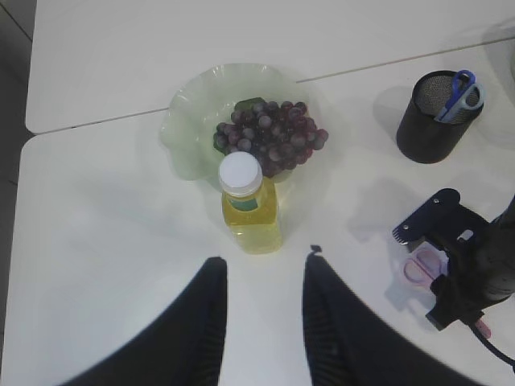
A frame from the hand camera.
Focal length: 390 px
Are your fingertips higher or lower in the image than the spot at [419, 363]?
Higher.
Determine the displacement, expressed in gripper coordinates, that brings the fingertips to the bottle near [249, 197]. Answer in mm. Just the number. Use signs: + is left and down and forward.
[12, 79, 256]
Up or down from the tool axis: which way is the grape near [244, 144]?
down
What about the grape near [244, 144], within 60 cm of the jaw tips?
Yes.
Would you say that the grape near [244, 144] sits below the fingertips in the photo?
No.
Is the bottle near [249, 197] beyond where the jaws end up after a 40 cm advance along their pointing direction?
No.
